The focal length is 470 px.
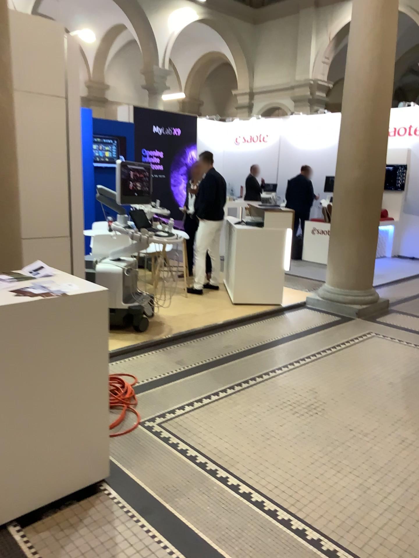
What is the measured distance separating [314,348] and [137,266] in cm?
188

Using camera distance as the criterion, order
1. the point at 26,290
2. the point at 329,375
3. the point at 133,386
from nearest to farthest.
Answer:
the point at 26,290 → the point at 133,386 → the point at 329,375

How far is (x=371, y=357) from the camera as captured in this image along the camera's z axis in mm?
4066

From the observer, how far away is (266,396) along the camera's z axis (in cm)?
329

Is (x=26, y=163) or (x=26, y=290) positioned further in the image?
(x=26, y=163)

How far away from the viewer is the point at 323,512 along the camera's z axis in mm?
2160

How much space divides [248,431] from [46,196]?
2123 mm

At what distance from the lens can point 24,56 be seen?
3.08 m

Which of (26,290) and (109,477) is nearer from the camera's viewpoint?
(26,290)

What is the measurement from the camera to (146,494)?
2.23 m

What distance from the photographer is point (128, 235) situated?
4438mm

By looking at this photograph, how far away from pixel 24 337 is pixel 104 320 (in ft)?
1.32

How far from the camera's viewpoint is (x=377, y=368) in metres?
3.83

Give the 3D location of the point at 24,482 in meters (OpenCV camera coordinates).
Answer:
(-0.81, 0.89, 2.04)

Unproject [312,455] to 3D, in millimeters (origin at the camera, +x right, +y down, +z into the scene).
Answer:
(566, 994, 2596)

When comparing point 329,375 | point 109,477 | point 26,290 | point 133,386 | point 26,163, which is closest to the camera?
point 26,290

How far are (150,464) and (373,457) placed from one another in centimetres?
123

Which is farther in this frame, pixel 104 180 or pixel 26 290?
pixel 104 180

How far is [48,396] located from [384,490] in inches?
66.8

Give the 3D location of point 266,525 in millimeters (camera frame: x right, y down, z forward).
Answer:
(248, 1100, 2066)

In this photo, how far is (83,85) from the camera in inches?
137

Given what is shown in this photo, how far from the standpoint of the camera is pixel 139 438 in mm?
2709

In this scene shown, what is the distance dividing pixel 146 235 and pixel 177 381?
1651 millimetres
